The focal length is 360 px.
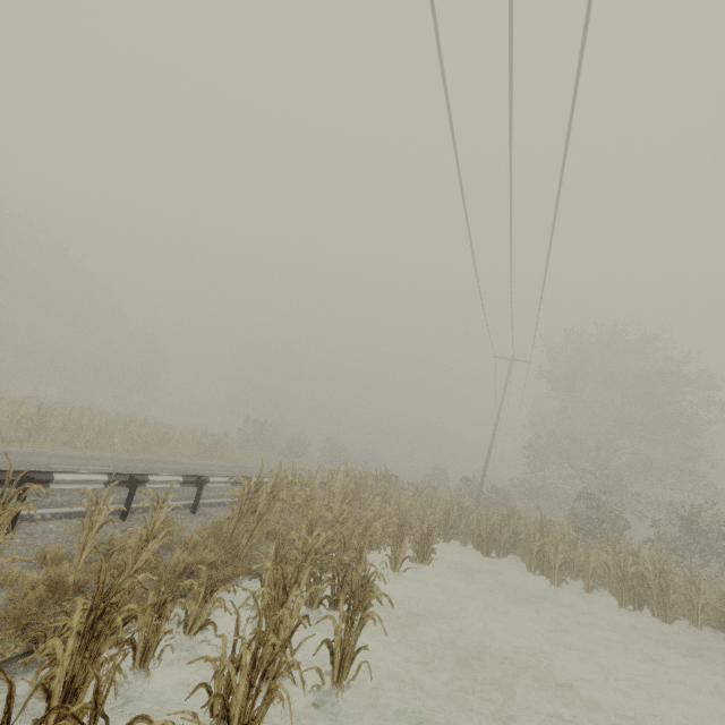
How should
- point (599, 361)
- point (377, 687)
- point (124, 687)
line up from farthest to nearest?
1. point (599, 361)
2. point (377, 687)
3. point (124, 687)

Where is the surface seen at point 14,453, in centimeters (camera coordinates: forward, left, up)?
(1090, 1047, -274)

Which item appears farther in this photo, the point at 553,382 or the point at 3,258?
the point at 3,258

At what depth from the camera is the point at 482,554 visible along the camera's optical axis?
13.5 m

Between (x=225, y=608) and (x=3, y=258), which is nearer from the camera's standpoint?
(x=225, y=608)

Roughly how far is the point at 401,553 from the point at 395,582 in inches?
27.6

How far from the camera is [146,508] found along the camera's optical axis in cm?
876

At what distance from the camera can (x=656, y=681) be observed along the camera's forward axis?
24.7ft

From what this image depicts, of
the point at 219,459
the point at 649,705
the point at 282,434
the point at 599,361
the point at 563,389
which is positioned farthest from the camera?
the point at 282,434

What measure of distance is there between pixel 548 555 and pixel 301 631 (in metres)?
8.98

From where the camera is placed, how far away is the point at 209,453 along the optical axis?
76.9 ft

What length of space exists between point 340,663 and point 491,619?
6.42 m

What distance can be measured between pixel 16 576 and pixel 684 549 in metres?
22.2

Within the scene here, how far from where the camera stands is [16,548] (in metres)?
5.51

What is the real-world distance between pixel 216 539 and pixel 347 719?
12.2ft

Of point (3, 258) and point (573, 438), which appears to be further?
point (3, 258)

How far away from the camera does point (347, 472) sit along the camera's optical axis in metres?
15.6

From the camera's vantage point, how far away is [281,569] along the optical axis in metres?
4.36
